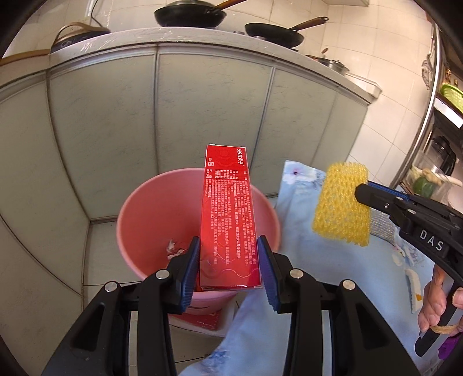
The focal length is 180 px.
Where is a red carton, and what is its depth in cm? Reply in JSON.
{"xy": [229, 265], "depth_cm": 11.0}
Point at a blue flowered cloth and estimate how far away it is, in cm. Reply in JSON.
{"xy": [253, 347], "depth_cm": 12.2}
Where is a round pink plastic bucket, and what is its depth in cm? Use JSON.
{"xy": [163, 210], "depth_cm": 31.7}
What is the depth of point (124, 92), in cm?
40.0
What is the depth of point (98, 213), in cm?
64.3
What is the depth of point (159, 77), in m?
0.416
